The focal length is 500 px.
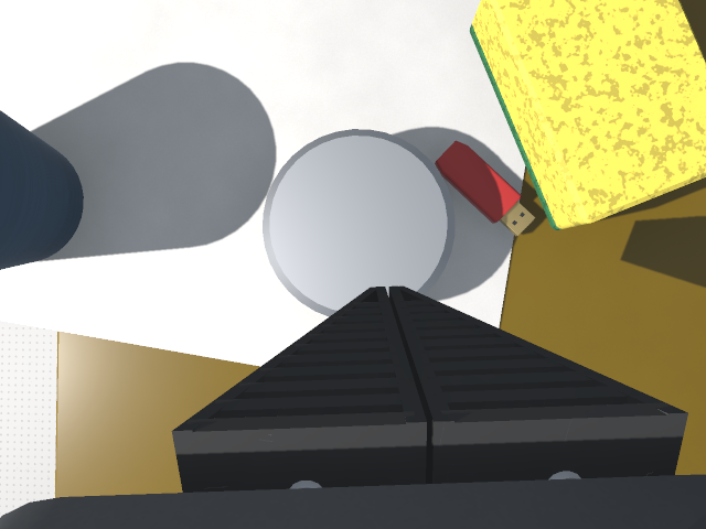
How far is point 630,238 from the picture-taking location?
0.248 metres

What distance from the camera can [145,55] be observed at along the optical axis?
10.19 inches

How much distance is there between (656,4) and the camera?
0.209 meters

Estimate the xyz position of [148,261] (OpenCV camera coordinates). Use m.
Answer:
(-0.104, -0.001, 0.257)

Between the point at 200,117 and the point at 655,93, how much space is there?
0.685ft

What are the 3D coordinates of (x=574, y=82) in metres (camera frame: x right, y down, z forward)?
(0.092, -0.076, 0.210)

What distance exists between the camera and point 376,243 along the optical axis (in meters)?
0.217

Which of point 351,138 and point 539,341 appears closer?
point 351,138

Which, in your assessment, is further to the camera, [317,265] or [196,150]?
[196,150]

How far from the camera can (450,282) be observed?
250 mm

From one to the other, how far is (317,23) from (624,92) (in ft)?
0.484

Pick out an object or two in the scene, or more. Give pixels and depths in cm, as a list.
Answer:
- plug [483,187]: 24.1 cm
- sponge [597,99]: 20.9 cm
- can [357,219]: 21.8 cm

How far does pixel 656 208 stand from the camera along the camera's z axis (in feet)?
0.812

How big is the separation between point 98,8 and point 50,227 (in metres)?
0.120

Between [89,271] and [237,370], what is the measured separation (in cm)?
9.2

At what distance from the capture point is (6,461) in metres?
1.000

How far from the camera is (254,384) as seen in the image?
0.083 meters

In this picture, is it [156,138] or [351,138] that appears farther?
[156,138]
